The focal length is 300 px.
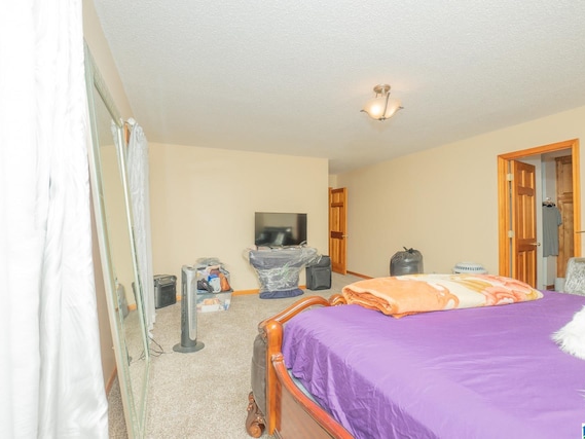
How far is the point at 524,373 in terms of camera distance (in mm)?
888

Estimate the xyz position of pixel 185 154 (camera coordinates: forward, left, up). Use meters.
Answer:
(4.69, 1.68, 1.02)

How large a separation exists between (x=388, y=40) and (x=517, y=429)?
2.14 metres

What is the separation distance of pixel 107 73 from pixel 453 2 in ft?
7.31

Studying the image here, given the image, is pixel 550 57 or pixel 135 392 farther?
pixel 550 57

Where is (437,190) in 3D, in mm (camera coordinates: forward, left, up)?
(4702, -2296, 456)

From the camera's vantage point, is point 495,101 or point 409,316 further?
point 495,101

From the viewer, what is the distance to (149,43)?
2047 millimetres

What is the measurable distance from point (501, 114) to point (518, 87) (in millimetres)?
714

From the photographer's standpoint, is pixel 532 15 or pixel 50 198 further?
pixel 532 15

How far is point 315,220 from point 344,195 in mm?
1388

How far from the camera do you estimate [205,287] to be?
413cm

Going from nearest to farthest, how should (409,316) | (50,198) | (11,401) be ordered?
(11,401)
(50,198)
(409,316)

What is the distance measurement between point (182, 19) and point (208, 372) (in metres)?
2.49

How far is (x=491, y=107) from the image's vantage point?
3.11 meters

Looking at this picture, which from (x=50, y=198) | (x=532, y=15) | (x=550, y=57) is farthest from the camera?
(x=550, y=57)

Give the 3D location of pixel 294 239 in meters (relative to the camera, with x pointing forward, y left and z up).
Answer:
(5.18, -0.04, -0.34)

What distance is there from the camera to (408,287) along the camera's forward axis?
1572 millimetres

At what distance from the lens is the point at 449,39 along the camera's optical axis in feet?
6.51

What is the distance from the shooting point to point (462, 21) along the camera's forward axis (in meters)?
1.80

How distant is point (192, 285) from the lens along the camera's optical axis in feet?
9.11

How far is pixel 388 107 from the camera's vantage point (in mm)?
2807

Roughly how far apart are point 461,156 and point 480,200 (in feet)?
2.34
